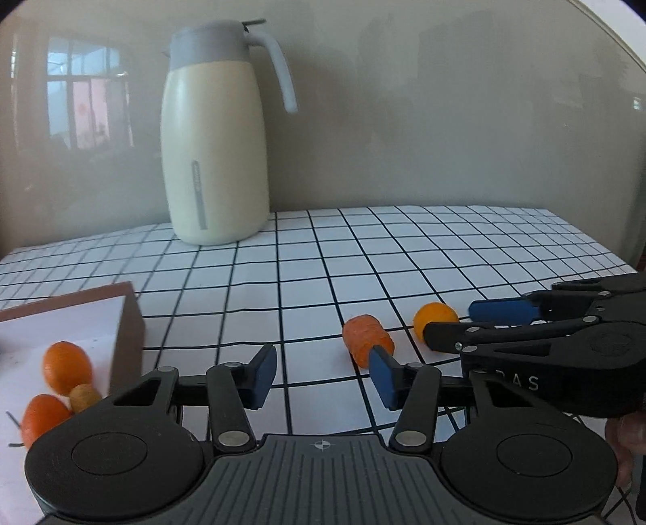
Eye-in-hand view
Operator: Depth reading at the box at pixel 125,323?
Robot: 16.9 centimeters.
Operator: Distance of the point at 570,391 from the lens?
Robot: 7.1 centimeters.
Operator: Please verify whether the lens is less than 50 centimeters from the point at 191,340.
Robot: Yes.
Operator: From this vantage point, how far off is the point at 452,314?
Robot: 19.9 centimeters.
